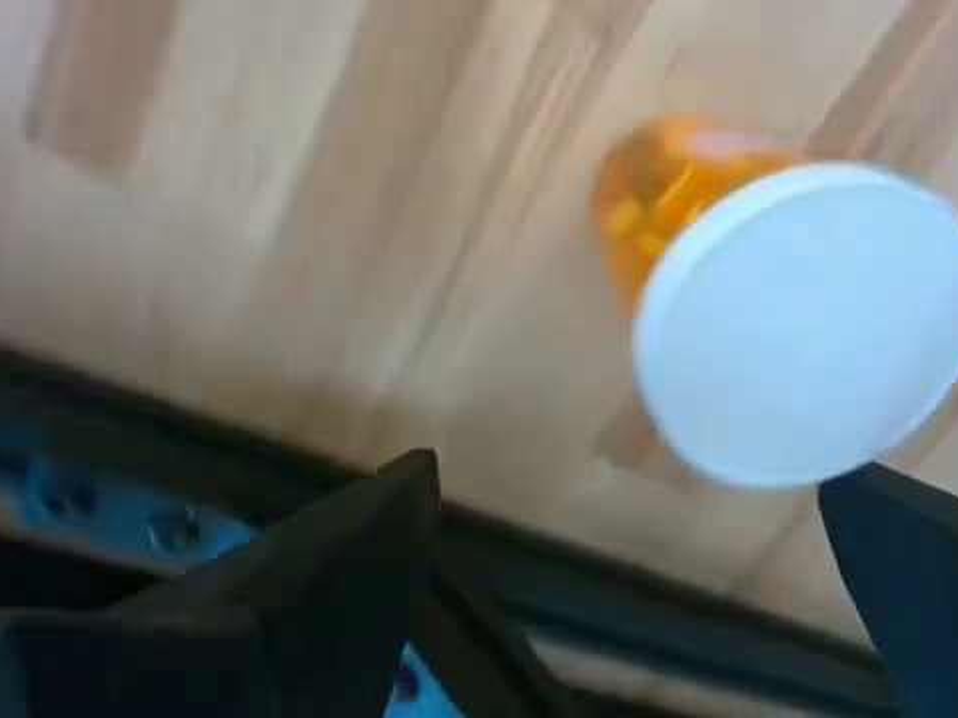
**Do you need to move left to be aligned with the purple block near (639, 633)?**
I can't spot any purple block.

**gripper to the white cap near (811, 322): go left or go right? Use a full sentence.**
Relative to the end effector, the white cap near (811, 322) falls on the right.

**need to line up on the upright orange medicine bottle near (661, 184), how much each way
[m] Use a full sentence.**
Along its own axes, the gripper should go toward the upright orange medicine bottle near (661, 184) by 0.005 meters right and 0.046 meters up.

